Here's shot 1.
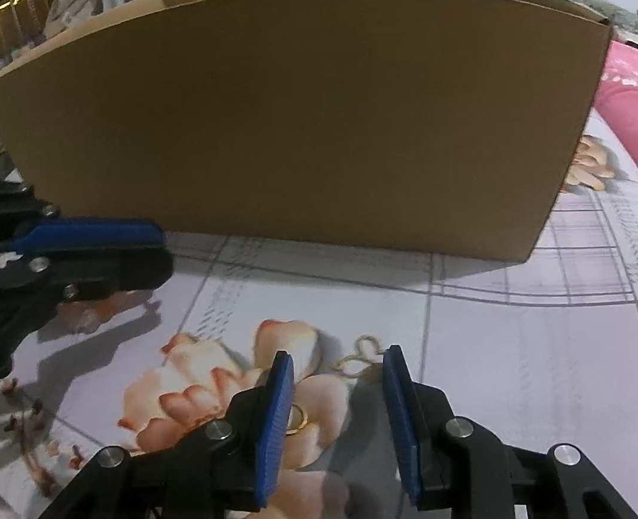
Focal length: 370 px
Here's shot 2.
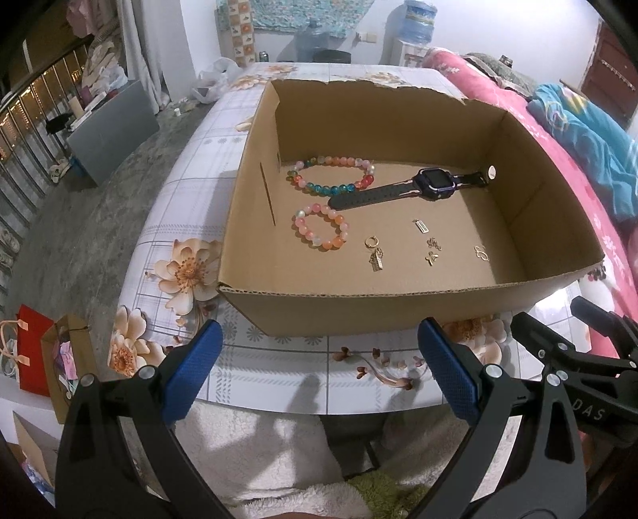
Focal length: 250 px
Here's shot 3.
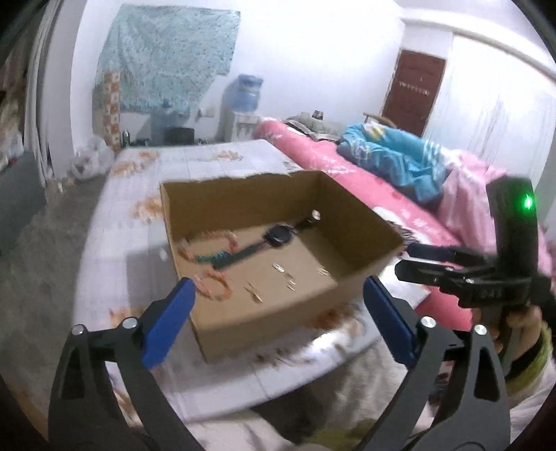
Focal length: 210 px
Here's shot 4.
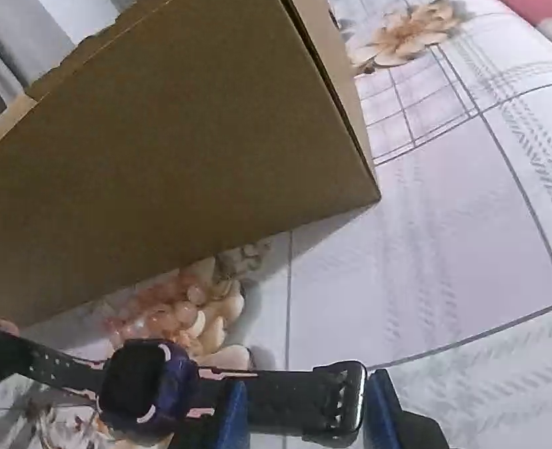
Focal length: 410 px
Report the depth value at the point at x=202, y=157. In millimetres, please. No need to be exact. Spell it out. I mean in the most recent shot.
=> One hundred fifty-six millimetres.
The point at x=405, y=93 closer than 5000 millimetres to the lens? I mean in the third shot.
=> Yes.
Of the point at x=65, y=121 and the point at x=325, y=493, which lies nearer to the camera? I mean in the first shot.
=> The point at x=325, y=493.
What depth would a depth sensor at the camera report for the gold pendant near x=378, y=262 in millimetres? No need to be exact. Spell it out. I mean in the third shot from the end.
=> Two hundred twenty-five millimetres.
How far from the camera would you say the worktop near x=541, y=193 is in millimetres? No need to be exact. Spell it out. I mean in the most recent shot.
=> One hundred twenty millimetres.
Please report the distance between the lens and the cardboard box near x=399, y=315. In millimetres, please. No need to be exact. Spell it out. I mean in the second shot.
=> One hundred thirty-four millimetres.
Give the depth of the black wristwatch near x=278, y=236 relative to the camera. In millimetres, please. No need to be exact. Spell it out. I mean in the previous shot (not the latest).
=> Three hundred seventy-five millimetres.
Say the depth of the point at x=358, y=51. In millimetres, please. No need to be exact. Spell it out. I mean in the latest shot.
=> Two hundred seventy-seven millimetres.
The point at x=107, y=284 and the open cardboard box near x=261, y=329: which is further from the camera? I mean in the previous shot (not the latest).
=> The point at x=107, y=284.
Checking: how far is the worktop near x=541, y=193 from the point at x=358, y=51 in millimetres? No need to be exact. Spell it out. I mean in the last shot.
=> One hundred ninety-seven millimetres.
